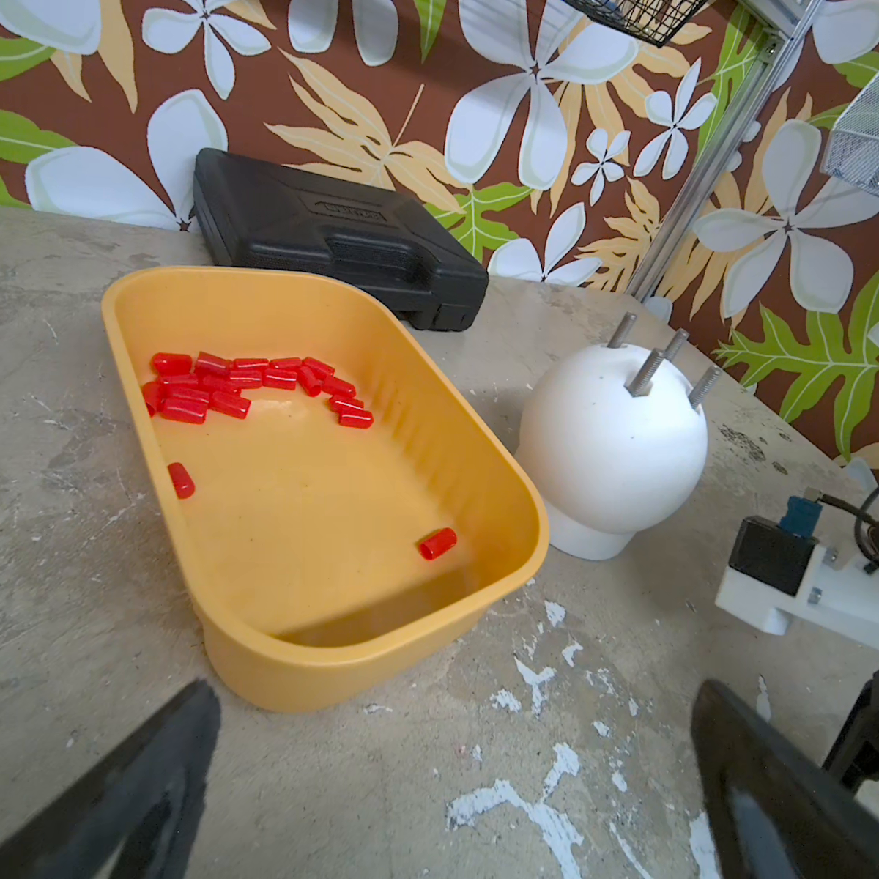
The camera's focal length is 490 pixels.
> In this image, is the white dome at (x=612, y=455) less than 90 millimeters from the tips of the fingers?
nope
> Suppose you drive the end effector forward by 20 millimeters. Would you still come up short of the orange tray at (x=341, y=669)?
yep
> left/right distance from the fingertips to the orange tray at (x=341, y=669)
left 39 millimeters
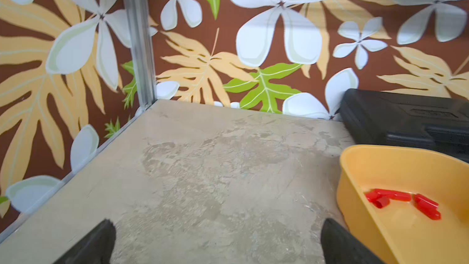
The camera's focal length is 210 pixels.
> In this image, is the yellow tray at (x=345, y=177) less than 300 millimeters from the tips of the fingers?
yep
